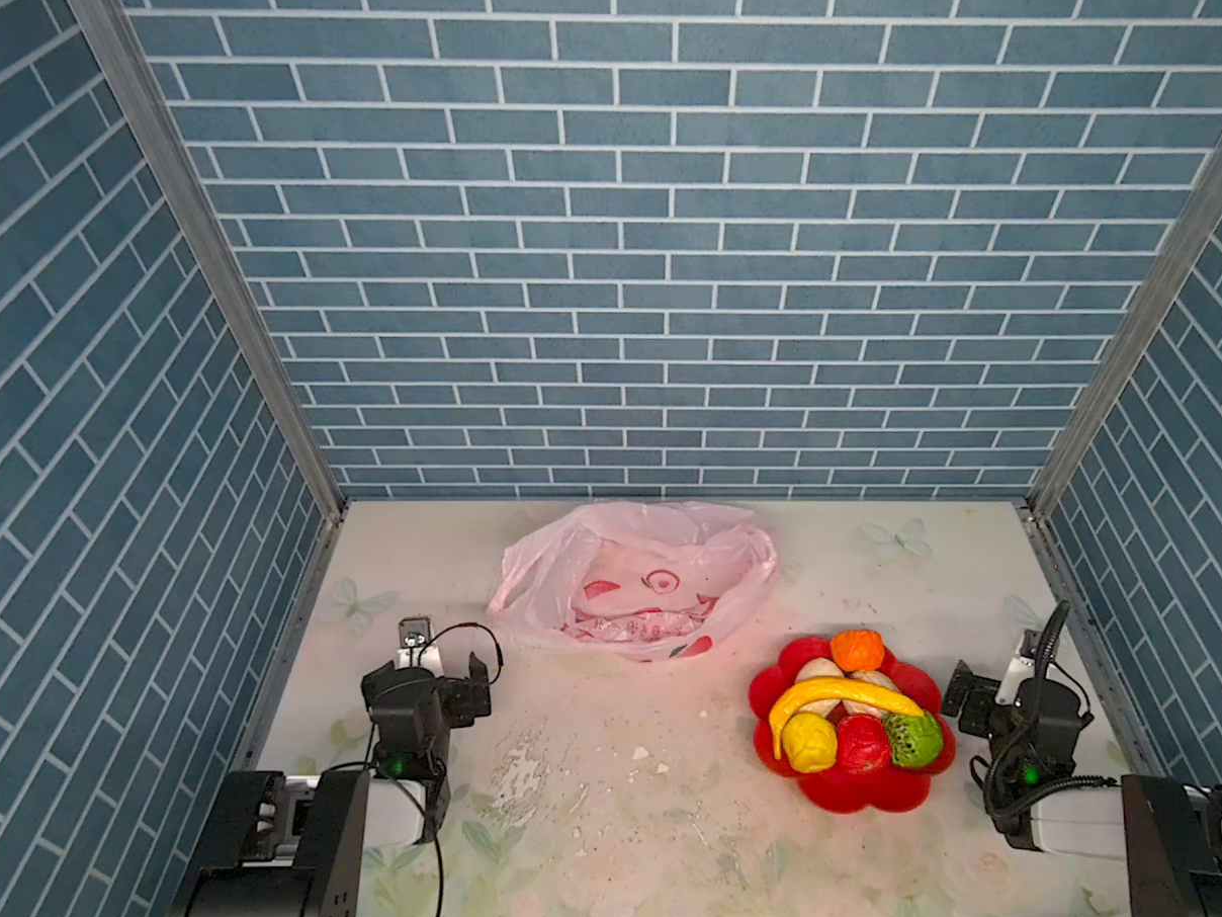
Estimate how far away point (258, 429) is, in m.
1.063
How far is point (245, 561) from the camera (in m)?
1.020
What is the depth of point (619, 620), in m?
1.037
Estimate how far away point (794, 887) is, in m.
0.850
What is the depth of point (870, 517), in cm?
122.7
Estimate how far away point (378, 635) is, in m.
1.072
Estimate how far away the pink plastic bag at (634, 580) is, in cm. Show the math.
Real span ≈ 34.0 cm
Edges: (496, 572), (771, 587)
Apparent span = √((771 − 496)² + (587 − 572)²) = 275 px
Focal length ≈ 740 px
Distance = focal length × real span / apparent span = 740 × 34.0 / 275 = 91.5 cm
